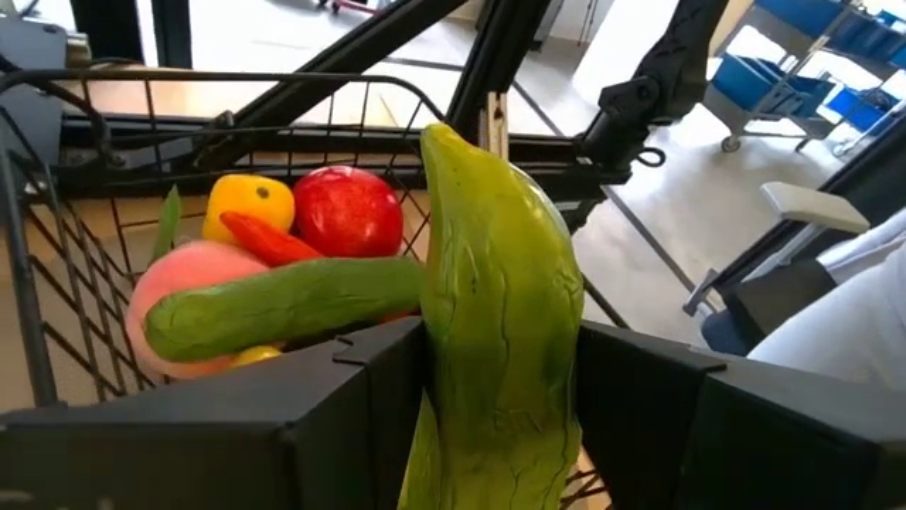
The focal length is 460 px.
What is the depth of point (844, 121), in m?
3.237
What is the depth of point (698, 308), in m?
1.648
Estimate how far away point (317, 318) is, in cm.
21.9
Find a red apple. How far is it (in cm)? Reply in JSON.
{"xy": [347, 211], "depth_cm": 28.3}
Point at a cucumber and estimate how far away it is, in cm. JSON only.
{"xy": [285, 303], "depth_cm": 20.7}
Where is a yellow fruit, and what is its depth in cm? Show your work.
Position in the image: (248, 201)
Edge pixels: (207, 203), (291, 219)
Span in pixels = √((291 - 207)² + (219 - 203)²) = 86 px
True span ≈ 4.6 cm
Distance from the camera = focal length × true span / span in pixels = 460 × 4.6 / 86 = 24.6 cm
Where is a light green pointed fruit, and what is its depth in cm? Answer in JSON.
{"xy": [496, 285], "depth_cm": 9.2}
